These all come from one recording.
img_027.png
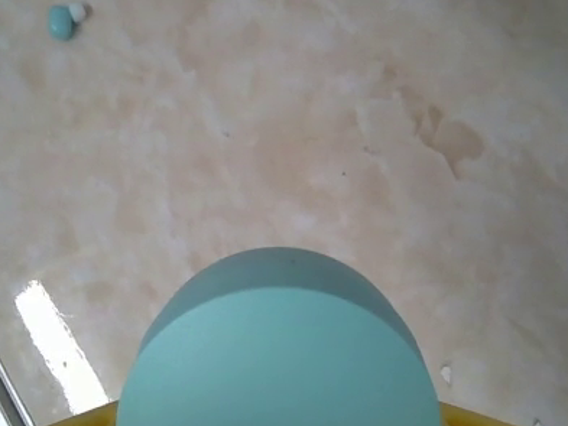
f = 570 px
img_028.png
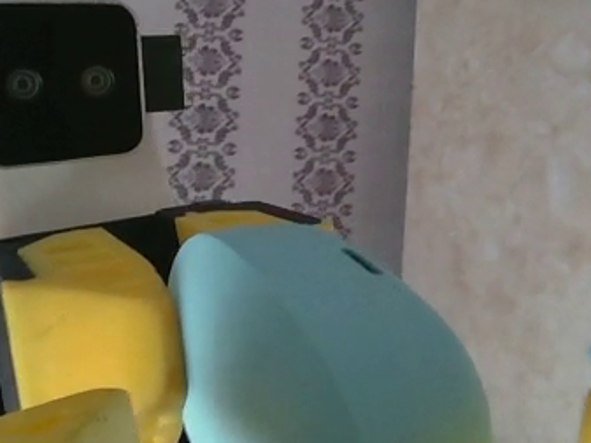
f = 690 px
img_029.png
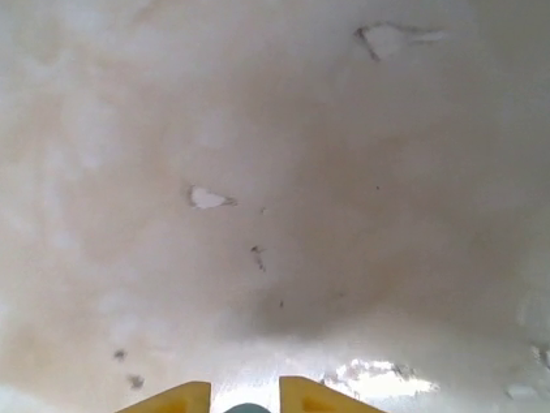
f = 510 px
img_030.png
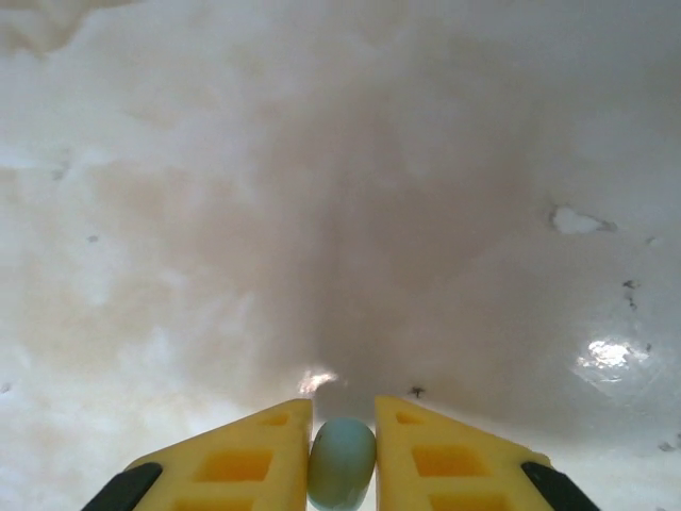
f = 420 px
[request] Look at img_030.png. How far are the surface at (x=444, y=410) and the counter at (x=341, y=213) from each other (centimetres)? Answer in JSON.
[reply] {"result_cm": 5.3}
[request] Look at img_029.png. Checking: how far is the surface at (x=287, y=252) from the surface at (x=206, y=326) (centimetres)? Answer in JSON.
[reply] {"result_cm": 2.9}
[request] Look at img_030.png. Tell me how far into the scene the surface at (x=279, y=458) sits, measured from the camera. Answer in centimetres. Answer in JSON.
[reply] {"result_cm": 6.5}
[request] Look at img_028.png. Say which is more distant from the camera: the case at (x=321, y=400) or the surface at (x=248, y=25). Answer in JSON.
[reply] {"result": "surface at (x=248, y=25)"}
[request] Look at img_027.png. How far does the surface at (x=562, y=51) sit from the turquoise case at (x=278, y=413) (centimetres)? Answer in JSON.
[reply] {"result_cm": 33.5}
